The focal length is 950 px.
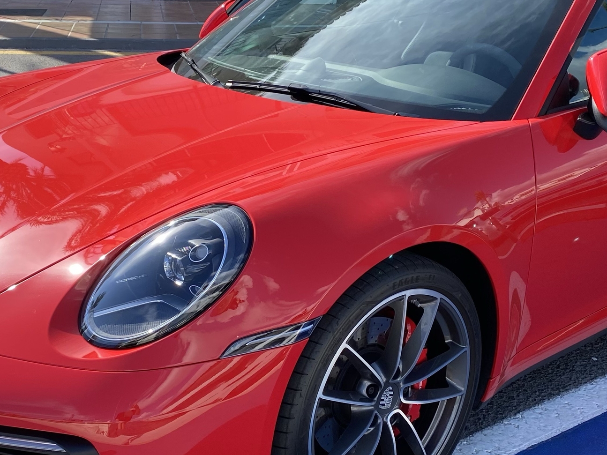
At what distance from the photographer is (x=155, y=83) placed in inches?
122

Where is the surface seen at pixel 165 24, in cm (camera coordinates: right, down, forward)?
(-153, -226, 1069)

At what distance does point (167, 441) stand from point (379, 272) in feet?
2.06

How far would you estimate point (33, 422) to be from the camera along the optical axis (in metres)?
1.88

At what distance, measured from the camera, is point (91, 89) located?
3.11m

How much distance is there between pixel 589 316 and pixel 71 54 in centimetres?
687

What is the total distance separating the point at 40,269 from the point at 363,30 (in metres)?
1.40

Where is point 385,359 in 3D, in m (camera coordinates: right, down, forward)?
(0.20, 0.32, 2.33)

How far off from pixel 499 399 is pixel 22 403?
1.71 m

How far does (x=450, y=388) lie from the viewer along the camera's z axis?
252 cm

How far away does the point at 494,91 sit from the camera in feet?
8.71

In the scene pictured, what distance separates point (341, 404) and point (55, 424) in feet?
2.39

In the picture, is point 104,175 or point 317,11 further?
point 317,11

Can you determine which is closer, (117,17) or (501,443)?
(501,443)

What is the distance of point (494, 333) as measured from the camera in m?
2.56

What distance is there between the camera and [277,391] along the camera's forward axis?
6.76 feet

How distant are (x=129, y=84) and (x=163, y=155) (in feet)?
2.56

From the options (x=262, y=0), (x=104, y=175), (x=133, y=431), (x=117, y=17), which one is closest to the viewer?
(x=133, y=431)

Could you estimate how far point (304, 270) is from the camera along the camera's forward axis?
2.07 metres

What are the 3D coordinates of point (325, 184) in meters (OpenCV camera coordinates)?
(0.05, -0.10, 2.20)

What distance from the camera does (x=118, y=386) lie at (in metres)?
1.89

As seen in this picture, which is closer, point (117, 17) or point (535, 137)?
point (535, 137)

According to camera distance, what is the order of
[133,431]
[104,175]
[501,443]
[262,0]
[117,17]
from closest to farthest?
1. [133,431]
2. [104,175]
3. [501,443]
4. [262,0]
5. [117,17]
